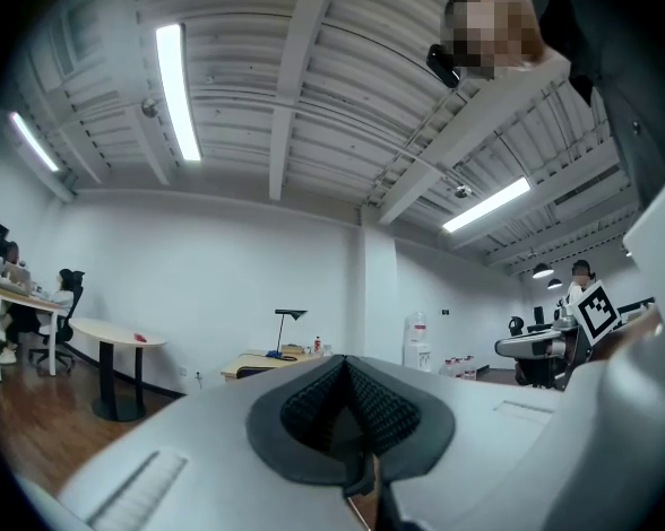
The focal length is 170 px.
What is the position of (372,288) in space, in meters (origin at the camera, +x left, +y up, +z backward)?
(-0.533, -0.309, -2.205)

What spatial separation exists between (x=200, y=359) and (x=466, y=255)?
17.477 feet

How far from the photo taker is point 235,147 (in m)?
1.783

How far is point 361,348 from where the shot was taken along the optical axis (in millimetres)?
1981

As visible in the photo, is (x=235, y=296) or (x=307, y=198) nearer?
(x=235, y=296)

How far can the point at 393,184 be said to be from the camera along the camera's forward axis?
2271 mm

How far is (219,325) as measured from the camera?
5.787 feet

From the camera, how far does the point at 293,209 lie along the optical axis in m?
2.395

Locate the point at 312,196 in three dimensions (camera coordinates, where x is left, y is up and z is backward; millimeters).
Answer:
(316, 1092, -2563)

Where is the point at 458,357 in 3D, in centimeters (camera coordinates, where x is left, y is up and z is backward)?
(-246.1, -181.4, -258.6)

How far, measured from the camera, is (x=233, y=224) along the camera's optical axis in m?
2.156

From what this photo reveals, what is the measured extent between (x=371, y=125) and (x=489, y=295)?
15.371 feet

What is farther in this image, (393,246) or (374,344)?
(393,246)

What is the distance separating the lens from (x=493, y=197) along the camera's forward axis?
56.10 inches

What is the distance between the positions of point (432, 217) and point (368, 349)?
8.435ft

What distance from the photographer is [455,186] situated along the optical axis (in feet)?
6.781

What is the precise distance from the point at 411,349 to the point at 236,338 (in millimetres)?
2317

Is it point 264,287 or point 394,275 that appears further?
point 394,275

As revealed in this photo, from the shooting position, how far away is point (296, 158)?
1991 mm

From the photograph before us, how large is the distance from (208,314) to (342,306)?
1.697 m

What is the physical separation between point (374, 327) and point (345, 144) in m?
2.282
